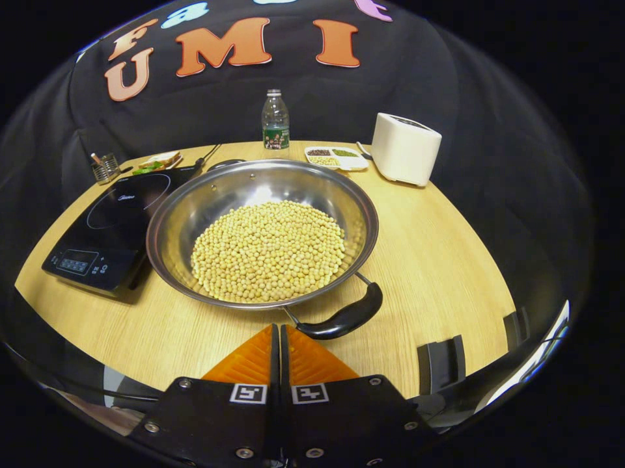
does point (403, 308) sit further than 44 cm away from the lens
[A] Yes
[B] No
B

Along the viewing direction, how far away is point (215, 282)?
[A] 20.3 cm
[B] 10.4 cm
A

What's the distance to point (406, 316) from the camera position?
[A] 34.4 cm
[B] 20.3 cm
B

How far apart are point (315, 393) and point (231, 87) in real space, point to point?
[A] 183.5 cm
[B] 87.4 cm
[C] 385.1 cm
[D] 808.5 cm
B

